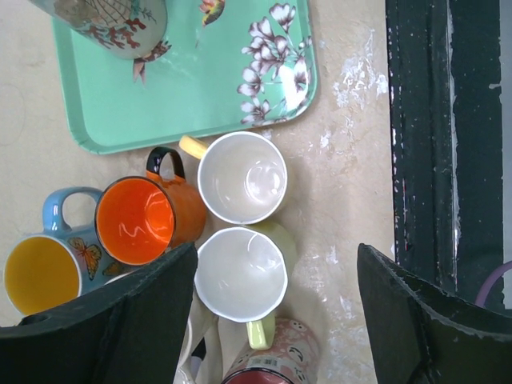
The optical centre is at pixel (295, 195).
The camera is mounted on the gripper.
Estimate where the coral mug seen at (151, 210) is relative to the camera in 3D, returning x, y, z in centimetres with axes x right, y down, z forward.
(-17.0, 1.8, 40.7)
